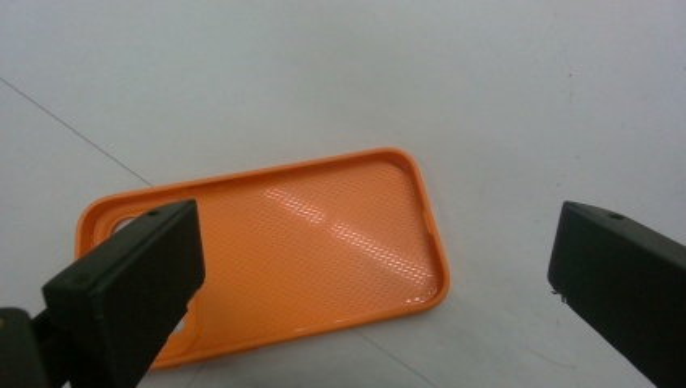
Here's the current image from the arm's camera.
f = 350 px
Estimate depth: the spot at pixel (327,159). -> 17.0 centimetres.
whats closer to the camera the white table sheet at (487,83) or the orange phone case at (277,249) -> The orange phone case.
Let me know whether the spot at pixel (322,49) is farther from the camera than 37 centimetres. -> Nope.
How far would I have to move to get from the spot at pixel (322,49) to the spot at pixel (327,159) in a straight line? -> 7.2 centimetres.
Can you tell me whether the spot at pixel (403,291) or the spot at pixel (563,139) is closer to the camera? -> The spot at pixel (403,291).
